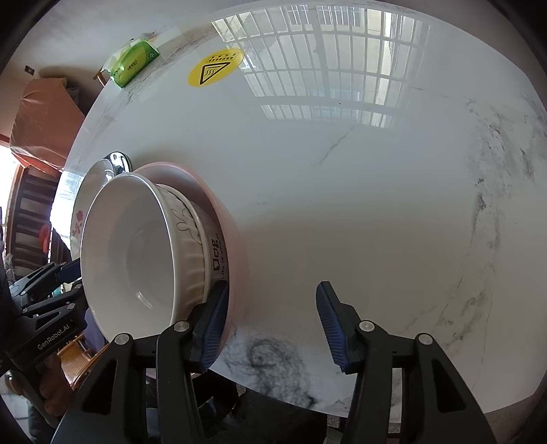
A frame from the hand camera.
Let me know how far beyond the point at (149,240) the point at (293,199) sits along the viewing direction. 3.8 cm
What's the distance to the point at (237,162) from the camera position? 19.2 cm
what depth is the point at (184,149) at 21.6 cm
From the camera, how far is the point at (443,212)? 13.4 cm
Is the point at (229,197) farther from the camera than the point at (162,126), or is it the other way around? the point at (162,126)
